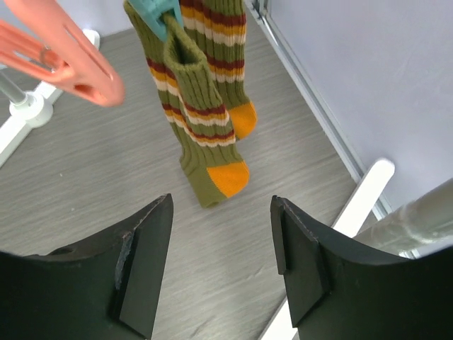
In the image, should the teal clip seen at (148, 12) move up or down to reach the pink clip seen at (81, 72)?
Down.
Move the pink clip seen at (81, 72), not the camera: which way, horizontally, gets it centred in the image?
Right.
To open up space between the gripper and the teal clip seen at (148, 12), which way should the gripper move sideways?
Right.
